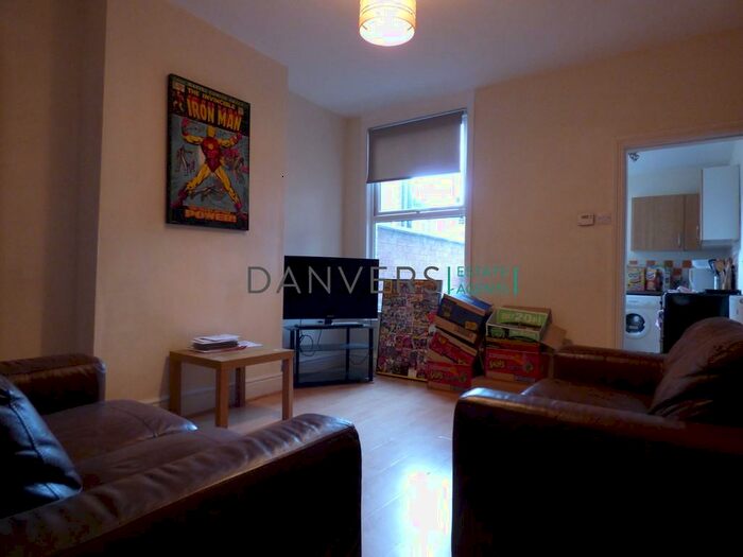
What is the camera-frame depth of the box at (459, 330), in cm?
369.0
